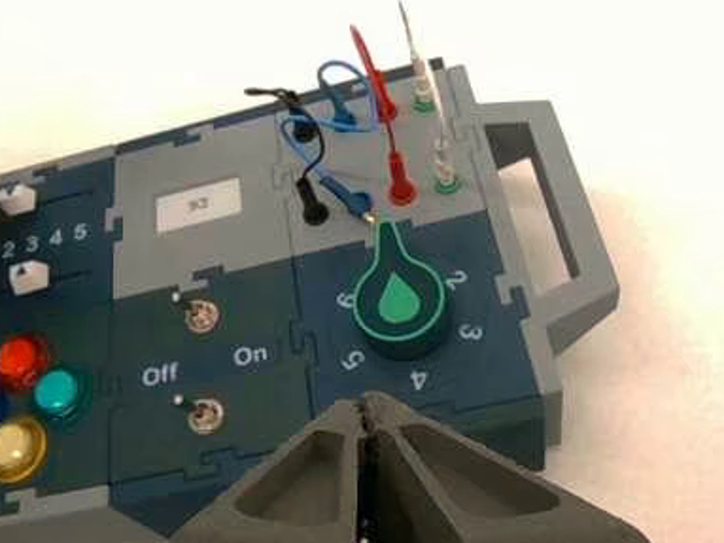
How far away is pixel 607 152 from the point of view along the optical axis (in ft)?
1.682

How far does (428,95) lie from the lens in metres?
0.447

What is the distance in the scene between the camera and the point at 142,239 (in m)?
0.438

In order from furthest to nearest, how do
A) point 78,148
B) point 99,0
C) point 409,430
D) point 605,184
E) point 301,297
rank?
1. point 99,0
2. point 78,148
3. point 605,184
4. point 301,297
5. point 409,430

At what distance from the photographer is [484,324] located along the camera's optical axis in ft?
1.223

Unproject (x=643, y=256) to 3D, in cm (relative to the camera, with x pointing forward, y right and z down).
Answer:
(47.2, 16.1, -0.9)

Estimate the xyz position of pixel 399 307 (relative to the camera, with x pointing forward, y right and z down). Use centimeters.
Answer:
(36.3, 1.7, 1.6)

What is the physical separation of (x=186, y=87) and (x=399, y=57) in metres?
0.166

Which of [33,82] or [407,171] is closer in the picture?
[407,171]

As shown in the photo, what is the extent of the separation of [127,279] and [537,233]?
0.793 ft

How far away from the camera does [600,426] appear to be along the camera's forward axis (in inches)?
16.84

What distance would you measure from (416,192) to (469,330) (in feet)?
0.276

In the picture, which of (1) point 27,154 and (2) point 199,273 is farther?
(1) point 27,154

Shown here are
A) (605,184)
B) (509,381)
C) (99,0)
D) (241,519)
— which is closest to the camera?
(241,519)

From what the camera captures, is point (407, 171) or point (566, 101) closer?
point (407, 171)

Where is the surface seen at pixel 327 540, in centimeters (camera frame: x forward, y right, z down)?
(8.3, -0.4, 2.8)

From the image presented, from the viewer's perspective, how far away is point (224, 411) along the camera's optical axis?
0.376m

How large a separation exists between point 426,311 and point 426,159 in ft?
0.341

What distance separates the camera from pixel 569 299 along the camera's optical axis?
0.372 meters

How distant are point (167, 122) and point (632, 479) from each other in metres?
0.405

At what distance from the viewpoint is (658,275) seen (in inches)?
18.30

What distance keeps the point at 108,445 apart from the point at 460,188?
215 millimetres

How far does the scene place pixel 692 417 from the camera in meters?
0.421
